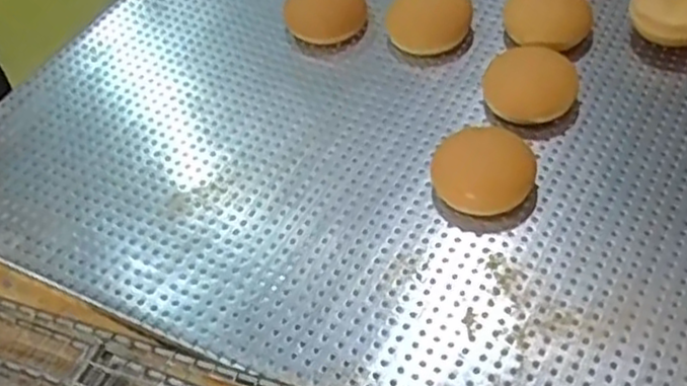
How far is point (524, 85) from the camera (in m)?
0.79
